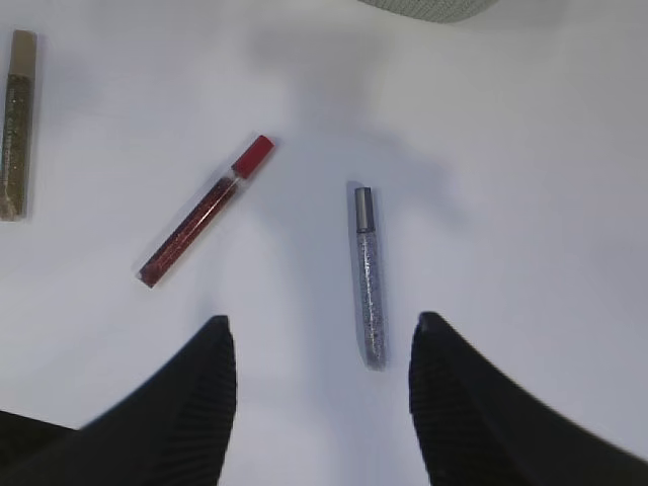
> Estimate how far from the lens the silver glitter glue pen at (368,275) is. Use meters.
approximately 0.354 m
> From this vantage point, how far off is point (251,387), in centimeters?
approximately 35.0 cm
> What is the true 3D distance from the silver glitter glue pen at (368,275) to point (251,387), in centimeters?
approximately 11.3 cm
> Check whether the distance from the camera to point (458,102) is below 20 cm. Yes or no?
no
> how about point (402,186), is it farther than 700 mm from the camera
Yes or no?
no
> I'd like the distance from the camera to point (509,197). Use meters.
approximately 0.381 m
